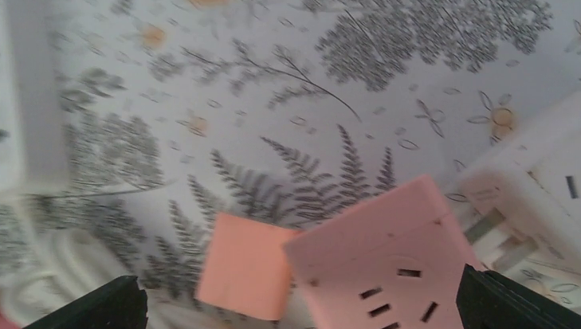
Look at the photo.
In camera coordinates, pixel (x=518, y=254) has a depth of 128 millimeters.
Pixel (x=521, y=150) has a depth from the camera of 114 millimeters.
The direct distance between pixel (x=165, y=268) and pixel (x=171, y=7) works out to 158 millimeters.
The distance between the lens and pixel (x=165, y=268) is 191 millimeters.
